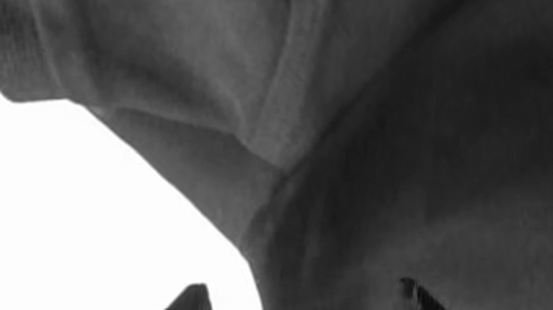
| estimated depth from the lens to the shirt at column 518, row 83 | 142 mm |
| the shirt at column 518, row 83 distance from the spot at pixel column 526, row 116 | 10 mm |
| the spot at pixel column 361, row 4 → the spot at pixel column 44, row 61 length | 92 mm |
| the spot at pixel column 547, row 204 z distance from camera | 151 mm |
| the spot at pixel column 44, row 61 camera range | 155 mm |
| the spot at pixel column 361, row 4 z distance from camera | 141 mm |
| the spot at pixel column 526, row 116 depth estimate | 145 mm |
